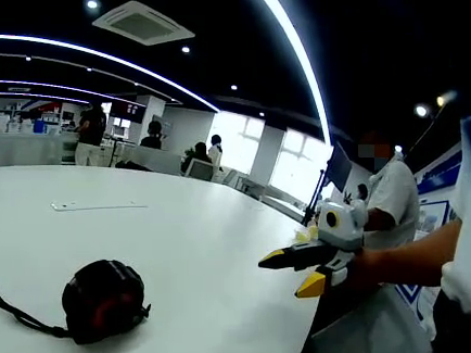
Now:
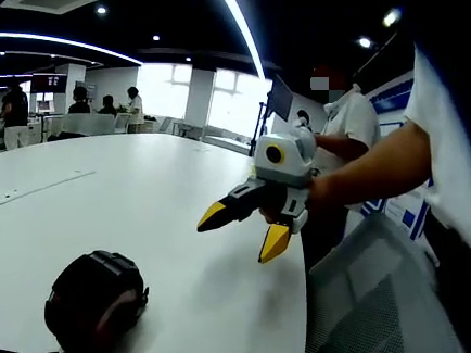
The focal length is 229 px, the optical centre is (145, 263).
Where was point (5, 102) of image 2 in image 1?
[84, 118]
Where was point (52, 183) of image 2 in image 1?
[106, 206]
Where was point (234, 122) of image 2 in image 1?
[295, 186]
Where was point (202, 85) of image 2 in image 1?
[271, 143]
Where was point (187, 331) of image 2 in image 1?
[171, 349]
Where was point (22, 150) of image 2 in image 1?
[88, 168]
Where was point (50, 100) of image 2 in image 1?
[126, 127]
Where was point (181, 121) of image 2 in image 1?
[246, 176]
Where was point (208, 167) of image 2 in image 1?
[253, 225]
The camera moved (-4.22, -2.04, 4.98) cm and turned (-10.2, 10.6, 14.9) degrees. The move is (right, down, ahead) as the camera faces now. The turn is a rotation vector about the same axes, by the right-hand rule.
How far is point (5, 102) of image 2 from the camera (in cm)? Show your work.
In image 1: (84, 118)
Lens distortion: too large to triangulate
Depth ≈ 195.7 cm
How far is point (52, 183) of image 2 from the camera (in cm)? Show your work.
In image 1: (106, 206)
Lens distortion: too large to triangulate
Depth ≈ 50.9 cm
